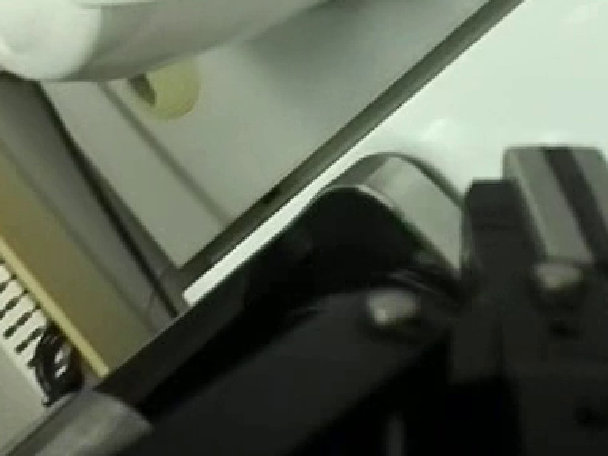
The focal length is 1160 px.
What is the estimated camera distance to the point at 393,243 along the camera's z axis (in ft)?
1.83

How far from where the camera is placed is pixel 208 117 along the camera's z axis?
2.701ft

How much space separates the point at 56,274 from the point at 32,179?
0.10m

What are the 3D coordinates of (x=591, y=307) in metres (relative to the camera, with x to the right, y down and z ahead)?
(0.031, 0.008, 0.124)

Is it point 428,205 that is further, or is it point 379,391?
point 428,205

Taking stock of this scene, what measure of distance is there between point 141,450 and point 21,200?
2.411ft

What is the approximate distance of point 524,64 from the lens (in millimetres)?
520

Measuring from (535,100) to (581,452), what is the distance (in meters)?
0.45

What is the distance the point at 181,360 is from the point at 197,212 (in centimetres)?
36.2

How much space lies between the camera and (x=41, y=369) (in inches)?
31.11

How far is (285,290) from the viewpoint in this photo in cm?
56.6

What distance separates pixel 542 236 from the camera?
143 mm

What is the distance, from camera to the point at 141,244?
891 millimetres

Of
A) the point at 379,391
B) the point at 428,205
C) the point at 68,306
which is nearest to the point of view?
the point at 379,391

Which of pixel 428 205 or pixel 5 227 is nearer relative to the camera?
pixel 428 205

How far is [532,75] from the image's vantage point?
0.52 m

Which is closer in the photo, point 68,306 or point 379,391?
point 379,391

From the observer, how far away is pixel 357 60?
2.422 ft

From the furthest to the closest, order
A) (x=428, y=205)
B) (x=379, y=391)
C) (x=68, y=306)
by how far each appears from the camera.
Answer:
(x=68, y=306) → (x=428, y=205) → (x=379, y=391)

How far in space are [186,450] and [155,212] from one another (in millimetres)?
796

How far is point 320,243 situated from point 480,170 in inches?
3.40

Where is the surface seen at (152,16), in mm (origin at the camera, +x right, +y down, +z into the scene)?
(-77, -108, 587)

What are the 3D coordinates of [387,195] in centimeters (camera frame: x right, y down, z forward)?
(4.0, -1.6, 55.3)
